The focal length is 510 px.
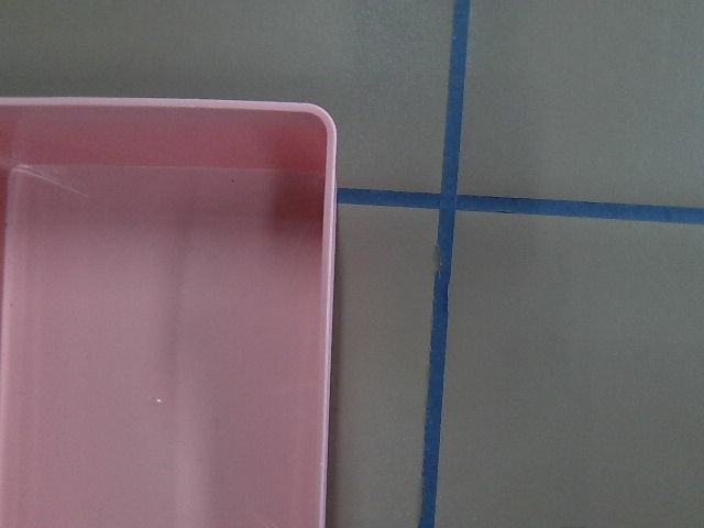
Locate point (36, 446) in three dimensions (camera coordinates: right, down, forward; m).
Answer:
(-0.215, 0.125, 0.344)

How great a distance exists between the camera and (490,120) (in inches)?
13.11

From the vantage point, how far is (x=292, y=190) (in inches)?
13.28

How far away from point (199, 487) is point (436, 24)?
1.130 ft

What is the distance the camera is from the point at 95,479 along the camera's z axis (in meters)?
0.342

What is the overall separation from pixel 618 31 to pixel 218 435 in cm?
37.2

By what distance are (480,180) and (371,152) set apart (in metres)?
0.074

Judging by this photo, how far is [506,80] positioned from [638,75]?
8.4cm

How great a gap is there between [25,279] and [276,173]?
7.35 inches

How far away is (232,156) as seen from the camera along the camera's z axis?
1.031ft

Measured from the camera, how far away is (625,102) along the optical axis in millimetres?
328

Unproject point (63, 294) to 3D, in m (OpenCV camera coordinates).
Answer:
(-0.197, 0.022, 0.344)

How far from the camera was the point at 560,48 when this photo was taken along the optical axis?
0.331 metres

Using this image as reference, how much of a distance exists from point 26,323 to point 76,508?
0.129 m

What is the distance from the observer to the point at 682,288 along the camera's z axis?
325 mm

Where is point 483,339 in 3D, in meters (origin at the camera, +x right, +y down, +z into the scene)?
(0.085, 0.050, 0.331)

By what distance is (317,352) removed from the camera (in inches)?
13.18

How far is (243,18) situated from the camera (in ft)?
1.125
